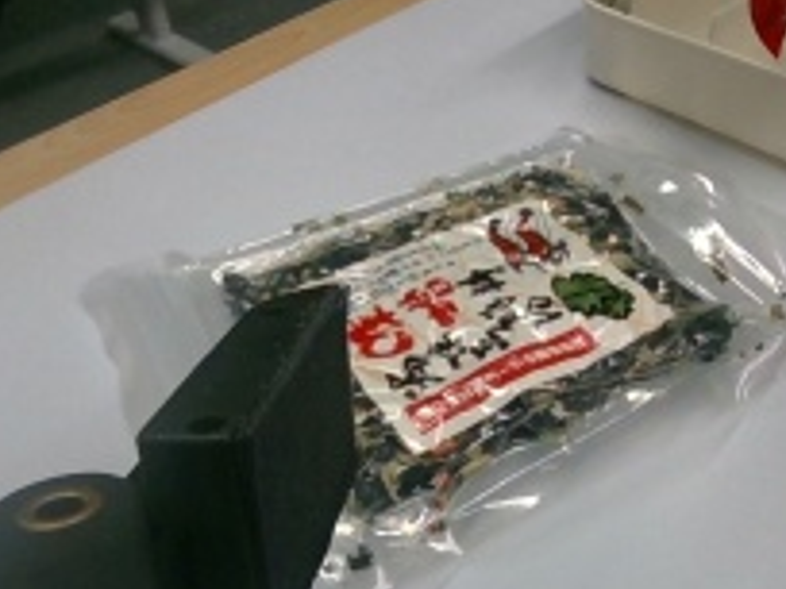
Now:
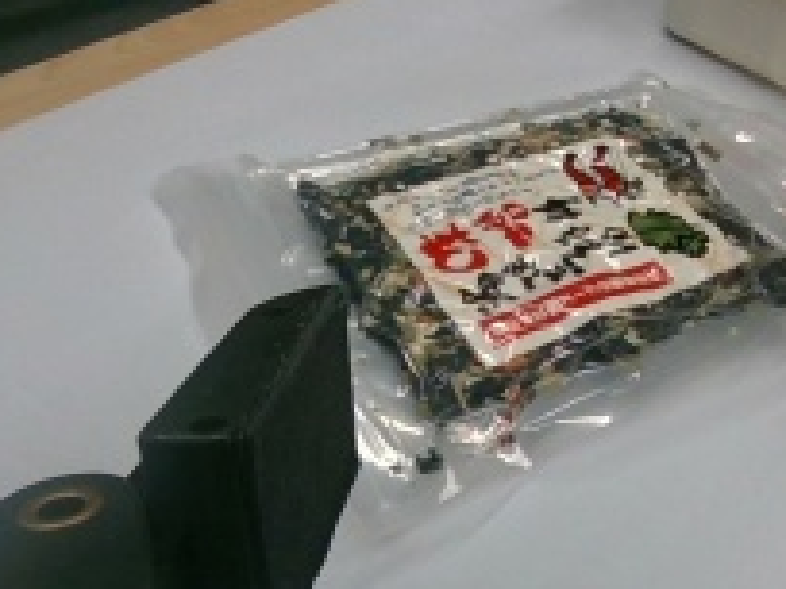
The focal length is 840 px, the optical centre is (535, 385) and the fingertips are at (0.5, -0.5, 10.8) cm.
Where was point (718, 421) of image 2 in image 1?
[651, 487]
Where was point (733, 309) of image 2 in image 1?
[660, 371]
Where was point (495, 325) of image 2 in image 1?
[421, 410]
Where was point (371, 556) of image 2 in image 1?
out of view
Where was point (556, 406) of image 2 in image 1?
[486, 488]
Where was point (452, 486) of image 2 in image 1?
[383, 585]
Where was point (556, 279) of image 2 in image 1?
[482, 355]
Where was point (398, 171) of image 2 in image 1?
[323, 255]
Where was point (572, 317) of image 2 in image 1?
[497, 395]
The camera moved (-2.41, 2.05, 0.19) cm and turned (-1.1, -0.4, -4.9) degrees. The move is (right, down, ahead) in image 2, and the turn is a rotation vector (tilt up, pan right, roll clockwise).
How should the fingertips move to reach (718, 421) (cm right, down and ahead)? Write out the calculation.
In image 1: (651, 487)
Lens distortion: small
Without the rotation = (651, 487) rotated by (1.1, 0.4, 4.9) degrees = (648, 481)
Parallax in x = 648 − 718 = -70 px
Pixels from centre = 648 − 535 = 113 px
Depth = (focal length × move right − pixels from centre × move ahead) ÷ parallax = (840 × (-2.41) − 113 × 0.19) ÷ (-70) = (-2024.4 − 21.47) ÷ (-70) = -2045.87 ÷ (-70) = 29.2 cm
Right of the camera = (x − centre x) × depth ÷ focal length = (718 − 535) × 29.2 ÷ 840 = 6.4 cm
Down from the camera = (y − centre y) × depth ÷ focal length = (421 − 385) × 29.2 ÷ 840 = 1.3 cm
Offset = (right, down, depth) − fingertips = (6.4, 1.3, 29.2) − (0.5, -0.5, 10.8) = (5.9, 1.8, 18.4) cm
Would closing now pinch that exact spot? no
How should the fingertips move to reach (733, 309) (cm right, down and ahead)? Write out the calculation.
In image 1: (660, 371)
Lens distortion: small
Without the rotation = (660, 371) rotated by (1.1, 0.4, 4.9) degrees = (667, 366)
Parallax in x = 667 − 733 = -66 px
Pixels from centre = 667 − 535 = 132 px
Depth = (focal length × move right − pixels from centre × move ahead) ÷ parallax = (840 × (-2.41) − 132 × 0.19) ÷ (-66) = (-2024.4 − 25.08) ÷ (-66) = -2049.48 ÷ (-66) = 31.1 cm
Right of the camera = (x − centre x) × depth ÷ focal length = (733 − 535) × 31.1 ÷ 840 = 7.3 cm
Down from the camera = (y − centre y) × depth ÷ focal length = (309 − 385) × 31.1 ÷ 840 = -2.8 cm
Offset = (right, down, depth) − fingertips = (7.3, -2.8, 31.1) − (0.5, -0.5, 10.8) = (6.8, -2.3, 20.3) cm
Would closing now pinch that exact spot? no
